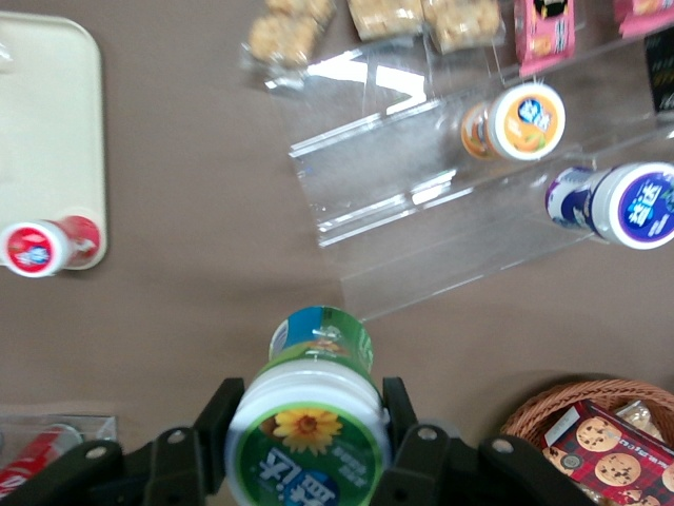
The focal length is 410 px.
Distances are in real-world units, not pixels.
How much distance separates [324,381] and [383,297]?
0.381m

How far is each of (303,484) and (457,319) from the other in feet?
1.371

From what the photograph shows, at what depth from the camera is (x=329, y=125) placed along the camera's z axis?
458 mm

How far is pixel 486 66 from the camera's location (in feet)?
1.478

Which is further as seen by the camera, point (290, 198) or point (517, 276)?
point (517, 276)

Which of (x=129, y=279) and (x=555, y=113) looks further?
(x=129, y=279)

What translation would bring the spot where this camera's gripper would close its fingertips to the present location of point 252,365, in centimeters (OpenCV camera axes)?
(-10.2, 8.7, 35.3)

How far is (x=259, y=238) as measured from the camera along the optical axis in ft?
1.570

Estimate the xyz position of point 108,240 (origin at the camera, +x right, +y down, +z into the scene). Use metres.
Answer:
(-0.271, -0.015, 0.470)

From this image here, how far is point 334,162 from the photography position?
18.34 inches

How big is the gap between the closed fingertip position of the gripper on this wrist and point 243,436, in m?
0.040

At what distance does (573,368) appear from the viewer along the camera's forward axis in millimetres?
531

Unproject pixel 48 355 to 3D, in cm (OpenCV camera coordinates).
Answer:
(-35.8, 12.5, 49.2)

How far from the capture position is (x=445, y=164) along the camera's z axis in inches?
18.57

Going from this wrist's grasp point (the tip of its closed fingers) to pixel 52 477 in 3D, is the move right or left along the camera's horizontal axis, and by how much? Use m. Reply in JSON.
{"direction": "left", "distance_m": 0.055}

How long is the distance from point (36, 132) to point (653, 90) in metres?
0.630

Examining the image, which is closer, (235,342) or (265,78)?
(265,78)

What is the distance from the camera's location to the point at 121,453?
10.4cm

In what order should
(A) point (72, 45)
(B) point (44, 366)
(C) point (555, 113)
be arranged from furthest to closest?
(B) point (44, 366), (A) point (72, 45), (C) point (555, 113)

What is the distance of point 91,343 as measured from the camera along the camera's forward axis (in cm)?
49.2

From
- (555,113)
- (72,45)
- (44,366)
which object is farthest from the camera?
(44,366)

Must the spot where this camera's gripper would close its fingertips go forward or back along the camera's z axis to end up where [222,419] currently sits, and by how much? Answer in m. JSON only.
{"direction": "back", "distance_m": 0.035}

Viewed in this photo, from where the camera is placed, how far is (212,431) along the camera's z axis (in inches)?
4.40

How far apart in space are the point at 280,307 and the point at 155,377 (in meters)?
0.183

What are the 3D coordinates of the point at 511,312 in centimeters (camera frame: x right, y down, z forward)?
(21.5, 7.5, 51.2)

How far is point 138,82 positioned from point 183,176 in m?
0.110

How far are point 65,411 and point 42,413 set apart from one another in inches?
1.12
